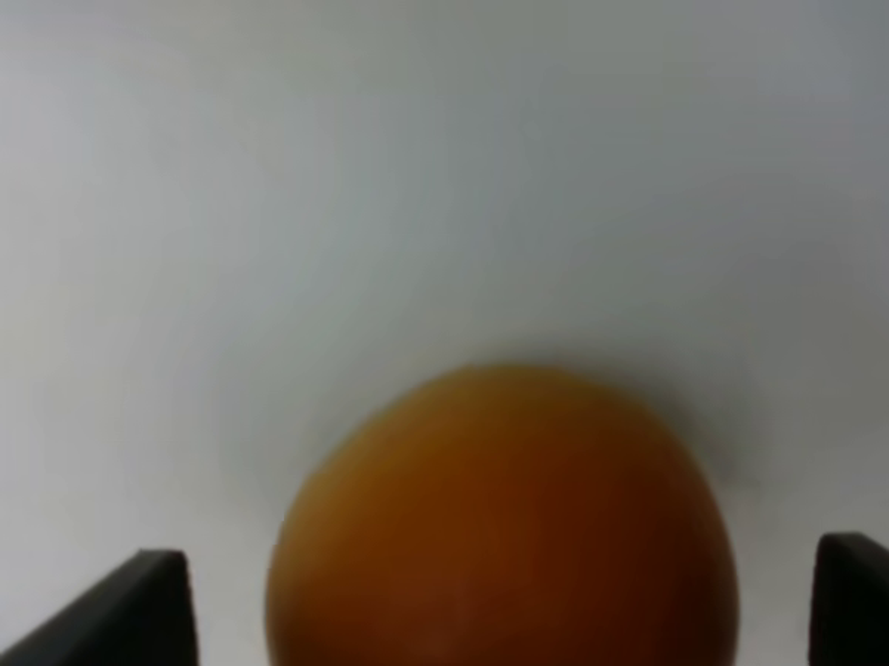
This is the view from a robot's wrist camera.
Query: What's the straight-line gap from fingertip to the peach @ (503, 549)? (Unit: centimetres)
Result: about 1.9 centimetres
